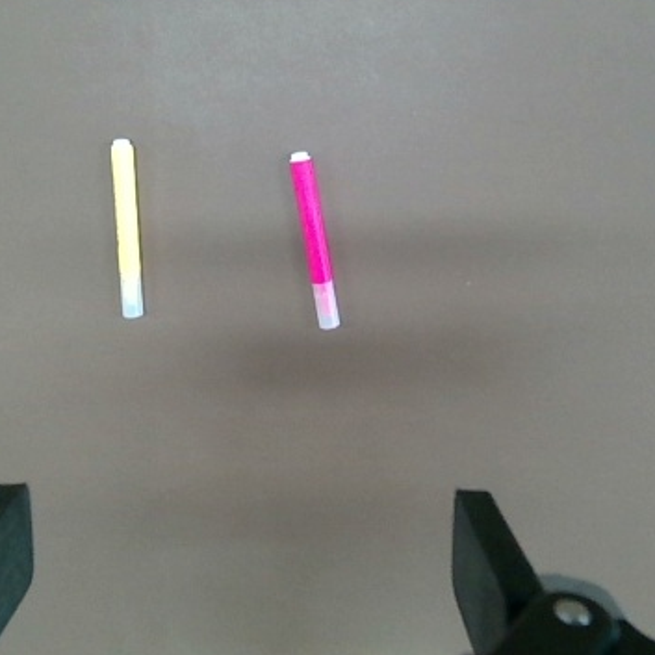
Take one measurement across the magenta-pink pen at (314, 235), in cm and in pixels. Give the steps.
Real size: about 13.2 cm
Edges: (299, 153), (331, 327)
Size in pixels = sqrt((331 - 299)^2 + (327 - 153)^2) = 177 px
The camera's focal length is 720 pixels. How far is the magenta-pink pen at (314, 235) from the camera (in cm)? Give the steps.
Depth = focal length * real size / size in pixels = 720 * 13.2 / 177 = 53.7 cm
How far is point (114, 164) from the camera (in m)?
0.524
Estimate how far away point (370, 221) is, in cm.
53.3
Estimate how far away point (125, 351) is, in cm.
55.4
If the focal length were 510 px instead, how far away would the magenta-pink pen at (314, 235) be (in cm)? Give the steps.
Depth = focal length * real size / size in pixels = 510 * 13.2 / 177 = 38.0 cm
